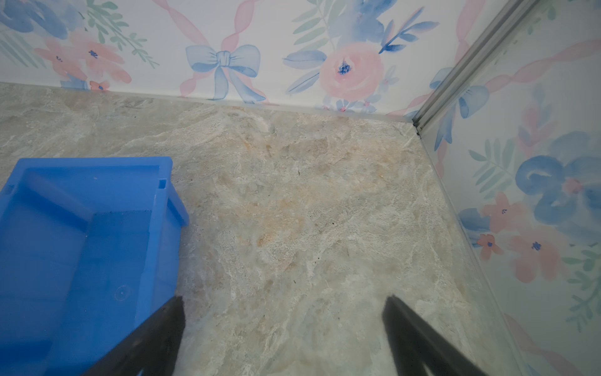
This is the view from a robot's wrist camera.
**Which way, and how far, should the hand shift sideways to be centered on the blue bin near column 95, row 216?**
11.2 inches to the left

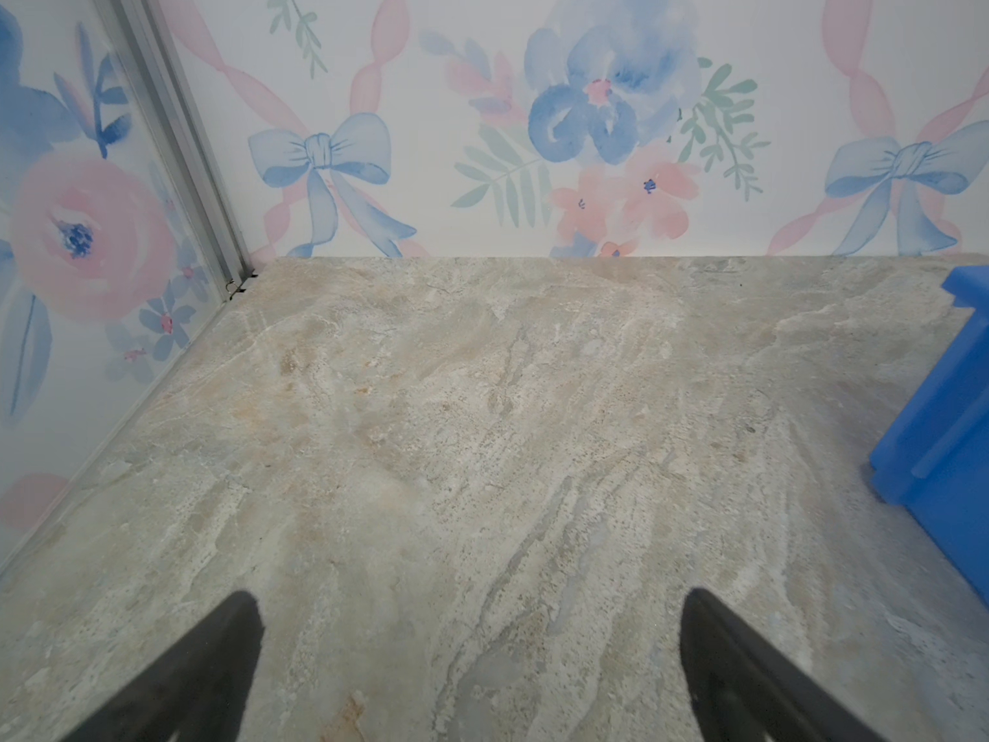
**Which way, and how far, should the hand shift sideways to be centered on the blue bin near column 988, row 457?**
8.8 inches to the right

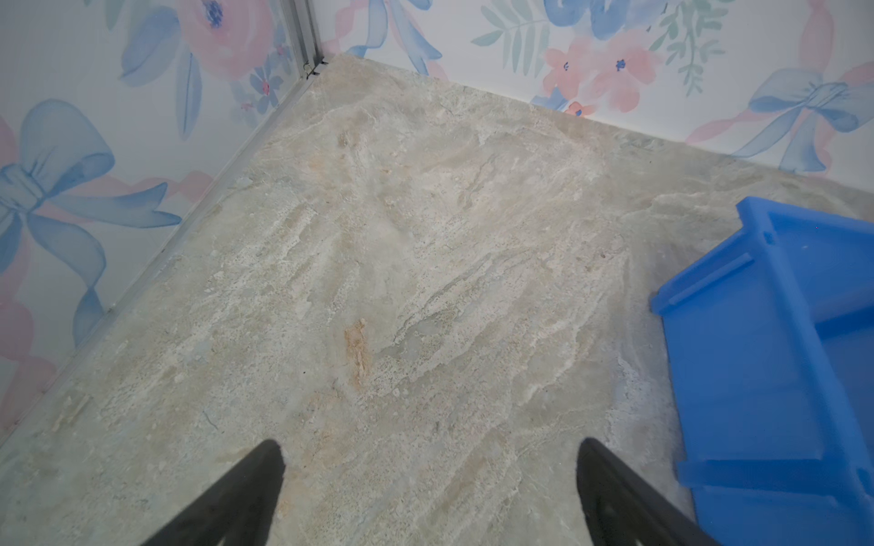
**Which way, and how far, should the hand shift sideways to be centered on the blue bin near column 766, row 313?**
8.6 inches to the right

